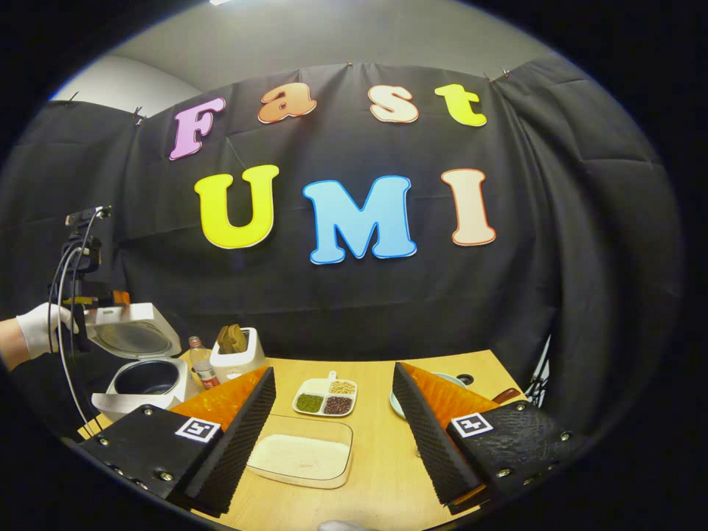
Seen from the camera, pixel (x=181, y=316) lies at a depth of 781 mm.
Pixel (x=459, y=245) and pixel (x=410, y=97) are 698 mm apart.
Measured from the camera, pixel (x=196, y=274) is 772 mm away.
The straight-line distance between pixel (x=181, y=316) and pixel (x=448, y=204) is 1148 mm.
